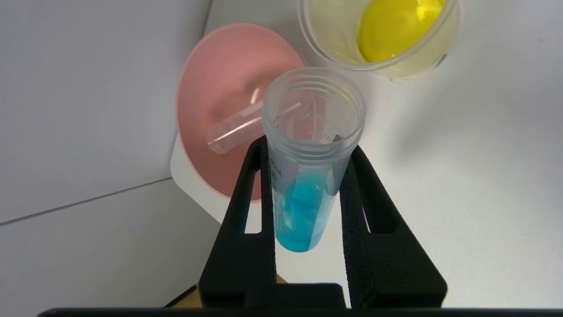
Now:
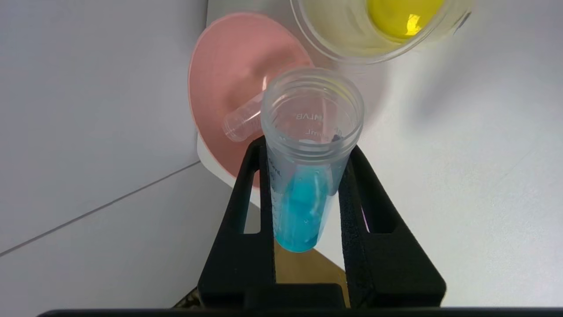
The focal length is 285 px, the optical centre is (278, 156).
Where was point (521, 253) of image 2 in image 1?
[487, 284]
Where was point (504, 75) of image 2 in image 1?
[474, 111]
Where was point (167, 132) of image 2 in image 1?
[144, 140]
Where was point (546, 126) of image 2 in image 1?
[509, 160]
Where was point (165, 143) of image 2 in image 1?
[139, 150]
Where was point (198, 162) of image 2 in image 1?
[169, 178]
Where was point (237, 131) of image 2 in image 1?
[220, 142]
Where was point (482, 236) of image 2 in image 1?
[452, 266]
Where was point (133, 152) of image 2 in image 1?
[104, 154]
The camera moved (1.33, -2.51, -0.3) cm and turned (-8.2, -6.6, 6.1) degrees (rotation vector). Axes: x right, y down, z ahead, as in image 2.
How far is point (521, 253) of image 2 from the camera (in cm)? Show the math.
Same point in image 1: (487, 284)
Lens distortion: small
Without the rotation = (487, 284) rotated by (8.2, 6.6, -6.1) degrees = (541, 222)
Parallax in y = 222 - 253 = -31 px
Pixels from centre = 222 - 156 = 66 px
Depth = (focal length × move down - pixels from centre × move ahead) / parallax = (285 × (-2.51) - 66 × (-0.3)) / (-31) = (-715.35 - (-19.8)) / (-31) = -695.55 / (-31) = 22.4 cm
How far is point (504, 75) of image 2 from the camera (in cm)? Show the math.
Same point in image 1: (474, 111)
Lens distortion: small
Without the rotation = (474, 111) rotated by (8.2, 6.6, -6.1) degrees = (527, 36)
Parallax in y = 36 - 75 = -39 px
Pixels from centre = 36 - 156 = -120 px
Depth = (focal length × move down - pixels from centre × move ahead) / parallax = (285 × (-2.51) - (-120) × (-0.3)) / (-39) = (-715.35 - 36) / (-39) = -751.35 / (-39) = 19.3 cm
